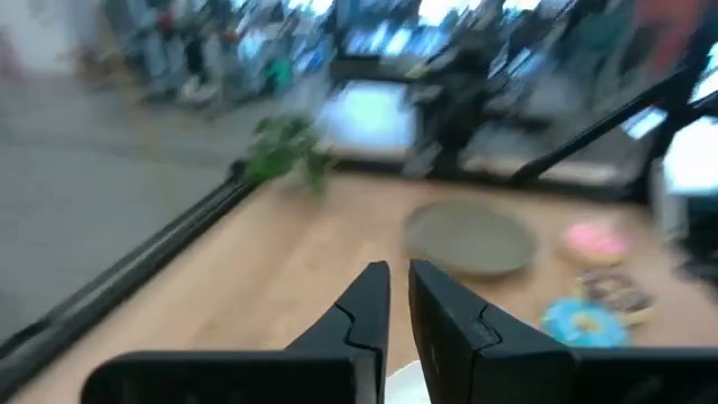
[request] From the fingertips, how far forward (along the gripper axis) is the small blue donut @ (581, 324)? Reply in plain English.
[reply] Estimated 22.2 centimeters.
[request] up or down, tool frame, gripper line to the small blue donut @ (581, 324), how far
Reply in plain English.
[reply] Go 19.4 centimeters down.
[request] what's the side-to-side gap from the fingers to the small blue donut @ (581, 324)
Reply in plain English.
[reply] I'd say 22.3 centimeters right.
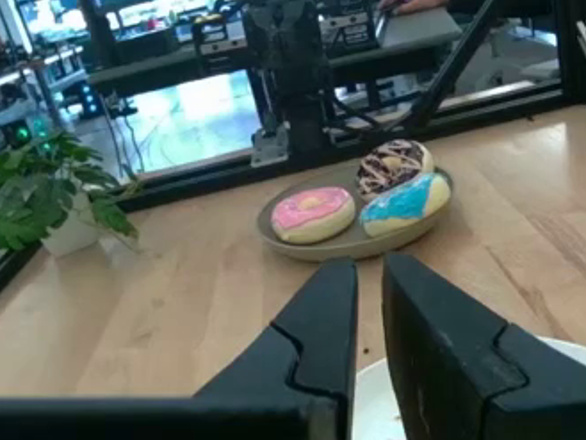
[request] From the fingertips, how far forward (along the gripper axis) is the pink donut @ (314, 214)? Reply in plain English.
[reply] Estimated 38.4 centimeters.
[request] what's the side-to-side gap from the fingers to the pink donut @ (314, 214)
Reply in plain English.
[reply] I'd say 0.7 centimeters left.
